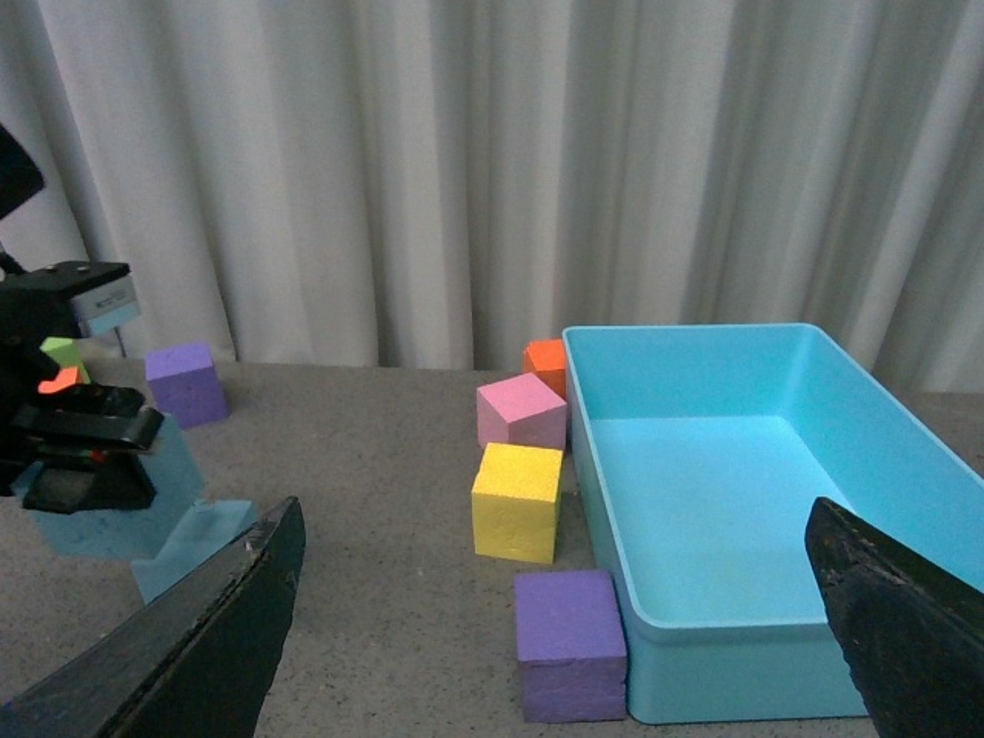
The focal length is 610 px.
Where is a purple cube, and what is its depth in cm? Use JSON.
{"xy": [569, 623], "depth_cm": 33.9}
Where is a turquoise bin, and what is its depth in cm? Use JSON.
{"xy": [712, 431], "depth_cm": 59.2}
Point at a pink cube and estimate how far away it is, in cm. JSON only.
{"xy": [520, 411], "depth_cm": 51.4}
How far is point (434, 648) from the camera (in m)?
0.393
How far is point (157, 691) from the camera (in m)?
0.063
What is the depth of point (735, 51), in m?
0.541
